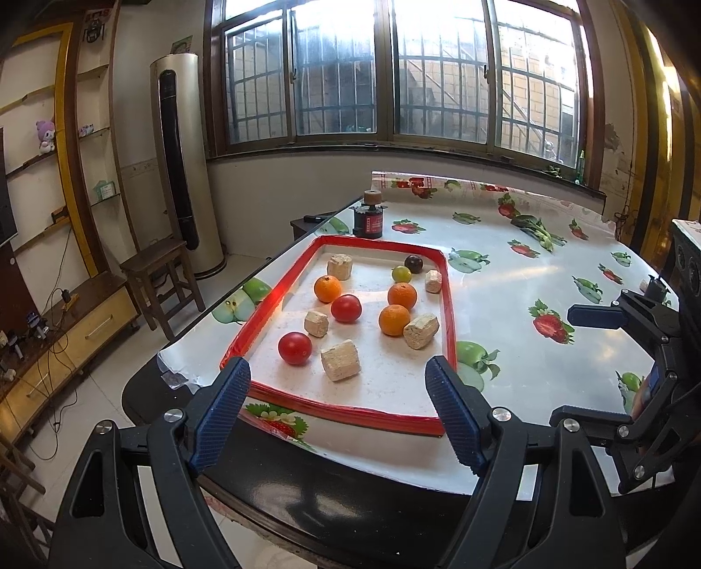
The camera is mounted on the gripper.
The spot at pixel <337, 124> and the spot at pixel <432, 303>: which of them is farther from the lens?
The spot at pixel <337, 124> sits farther back.
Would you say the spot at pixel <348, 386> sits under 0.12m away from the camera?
no
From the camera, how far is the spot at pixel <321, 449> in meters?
0.176m.
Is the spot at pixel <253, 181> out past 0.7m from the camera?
yes
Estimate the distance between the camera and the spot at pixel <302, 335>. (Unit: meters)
Approximately 0.254m.
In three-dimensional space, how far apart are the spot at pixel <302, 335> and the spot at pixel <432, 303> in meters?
Just about 0.178m.
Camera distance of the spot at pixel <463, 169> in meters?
I'd estimate 1.259m.
